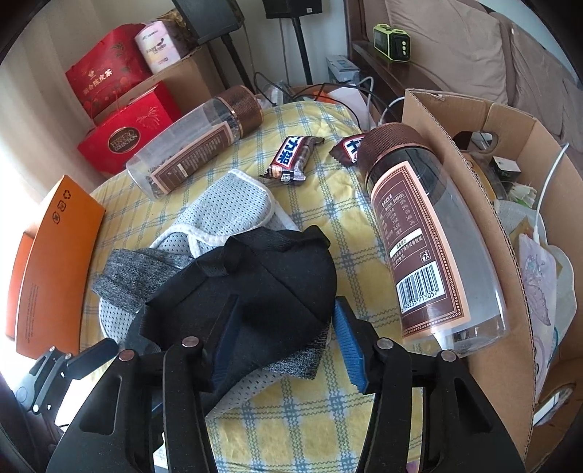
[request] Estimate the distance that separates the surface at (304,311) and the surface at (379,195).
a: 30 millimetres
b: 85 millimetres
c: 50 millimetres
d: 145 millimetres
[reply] b
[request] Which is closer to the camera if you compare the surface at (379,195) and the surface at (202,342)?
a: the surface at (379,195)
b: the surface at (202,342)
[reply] b
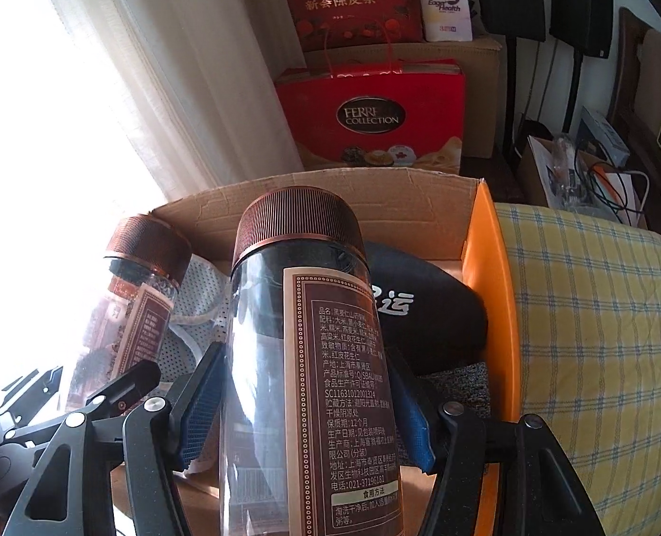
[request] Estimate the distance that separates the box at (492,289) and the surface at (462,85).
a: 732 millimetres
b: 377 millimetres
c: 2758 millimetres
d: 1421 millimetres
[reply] b
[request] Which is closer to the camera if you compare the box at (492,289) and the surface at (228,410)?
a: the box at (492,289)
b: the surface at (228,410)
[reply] b
